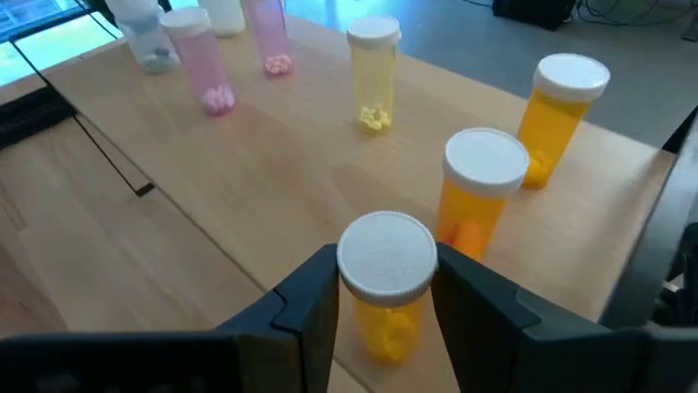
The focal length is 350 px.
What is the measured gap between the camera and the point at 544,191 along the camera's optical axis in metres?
0.181

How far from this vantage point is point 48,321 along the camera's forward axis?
307mm

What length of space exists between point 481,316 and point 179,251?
1.124 feet

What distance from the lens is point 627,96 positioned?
1.814 m

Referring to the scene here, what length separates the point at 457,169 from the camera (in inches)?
4.51

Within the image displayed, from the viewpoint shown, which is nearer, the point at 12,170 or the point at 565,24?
the point at 12,170

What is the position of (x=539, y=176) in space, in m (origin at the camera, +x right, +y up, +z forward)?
(0.092, 0.011, 0.176)

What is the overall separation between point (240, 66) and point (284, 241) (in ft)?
0.580

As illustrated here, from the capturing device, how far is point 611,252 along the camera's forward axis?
156mm

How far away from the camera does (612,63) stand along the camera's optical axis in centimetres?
200.6

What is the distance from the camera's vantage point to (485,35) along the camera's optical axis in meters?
2.281

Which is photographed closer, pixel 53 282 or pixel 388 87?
pixel 388 87

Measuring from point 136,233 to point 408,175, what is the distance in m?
0.312

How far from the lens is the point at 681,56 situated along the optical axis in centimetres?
202.4

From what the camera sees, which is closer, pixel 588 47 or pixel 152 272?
pixel 152 272

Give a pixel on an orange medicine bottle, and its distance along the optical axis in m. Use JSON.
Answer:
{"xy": [386, 278], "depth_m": 0.086}

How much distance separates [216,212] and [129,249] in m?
0.233

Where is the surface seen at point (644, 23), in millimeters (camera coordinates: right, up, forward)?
(1874, 1131, 2276)

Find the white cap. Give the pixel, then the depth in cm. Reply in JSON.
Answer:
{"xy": [351, 268], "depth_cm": 8.9}
